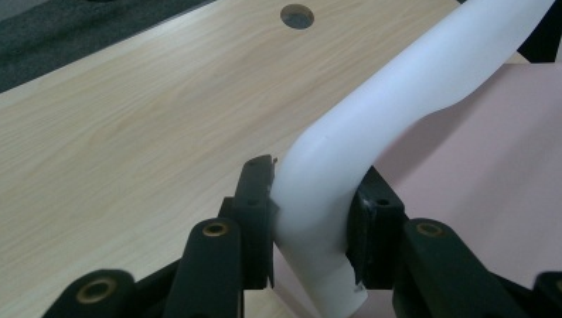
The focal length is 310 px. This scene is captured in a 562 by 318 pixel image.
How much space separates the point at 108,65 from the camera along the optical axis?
0.375m

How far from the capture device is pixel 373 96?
0.090 m

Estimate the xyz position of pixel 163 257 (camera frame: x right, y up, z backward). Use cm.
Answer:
(-11.6, -9.8, -30.1)

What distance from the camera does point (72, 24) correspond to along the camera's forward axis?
3.757ft

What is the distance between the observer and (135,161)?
33.4 cm

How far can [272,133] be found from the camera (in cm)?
36.7

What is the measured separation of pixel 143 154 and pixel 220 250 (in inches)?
12.13

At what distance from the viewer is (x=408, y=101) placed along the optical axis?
9.4cm

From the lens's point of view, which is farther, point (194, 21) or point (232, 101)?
point (194, 21)

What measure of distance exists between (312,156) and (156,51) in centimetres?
37.5

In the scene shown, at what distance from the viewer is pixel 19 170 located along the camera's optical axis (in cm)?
31.5

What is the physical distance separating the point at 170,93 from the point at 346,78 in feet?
0.742

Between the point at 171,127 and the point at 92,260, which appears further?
the point at 171,127

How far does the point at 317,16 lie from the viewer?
0.448 m

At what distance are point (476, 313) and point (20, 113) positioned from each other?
1.449 ft

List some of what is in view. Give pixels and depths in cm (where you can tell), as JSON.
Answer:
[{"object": "white handle", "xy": [401, 91], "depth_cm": 9.2}, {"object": "pink lid", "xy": [486, 175]}]

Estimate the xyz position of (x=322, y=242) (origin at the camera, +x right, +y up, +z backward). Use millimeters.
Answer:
(12, -26, -94)

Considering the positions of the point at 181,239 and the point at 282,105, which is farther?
the point at 282,105
